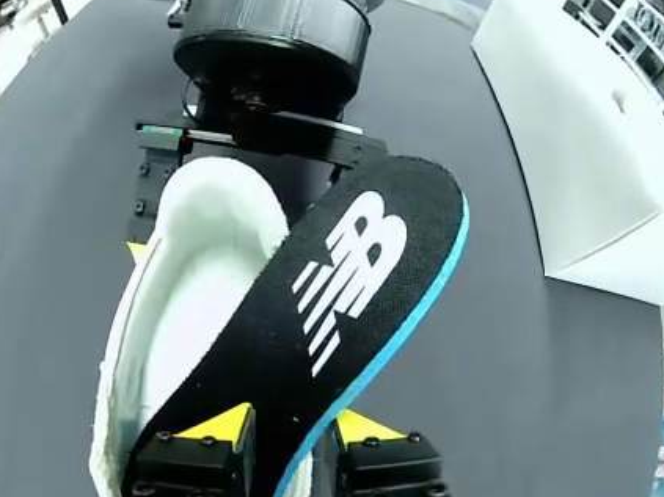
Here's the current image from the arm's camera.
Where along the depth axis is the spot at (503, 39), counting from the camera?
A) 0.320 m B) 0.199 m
A
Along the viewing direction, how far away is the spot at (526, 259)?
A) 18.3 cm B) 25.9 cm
B
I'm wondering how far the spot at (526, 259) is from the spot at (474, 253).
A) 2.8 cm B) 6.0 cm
B
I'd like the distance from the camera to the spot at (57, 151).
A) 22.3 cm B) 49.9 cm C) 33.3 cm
A
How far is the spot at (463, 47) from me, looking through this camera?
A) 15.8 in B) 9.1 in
A
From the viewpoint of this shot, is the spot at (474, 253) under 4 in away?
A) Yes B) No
B
